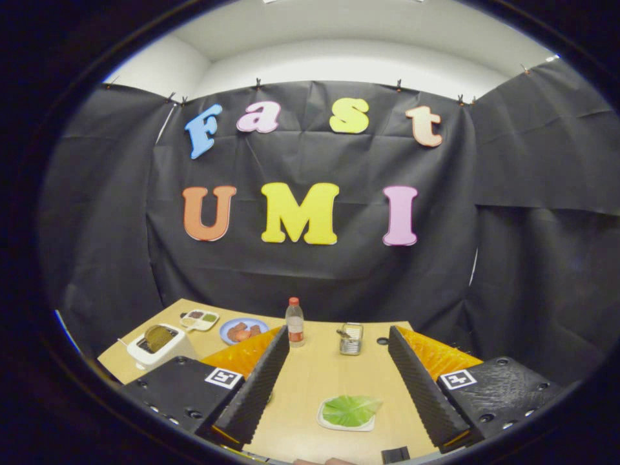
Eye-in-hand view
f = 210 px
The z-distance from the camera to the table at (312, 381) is 454 mm.
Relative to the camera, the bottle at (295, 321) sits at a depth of 618 mm.
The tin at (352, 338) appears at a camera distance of 596 mm.
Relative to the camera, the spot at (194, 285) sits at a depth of 974 mm.
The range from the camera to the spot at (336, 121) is 858 mm.
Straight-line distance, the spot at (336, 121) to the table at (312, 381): 1183 mm.
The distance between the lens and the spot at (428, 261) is 870 mm.
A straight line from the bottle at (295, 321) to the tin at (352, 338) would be 201 mm long.
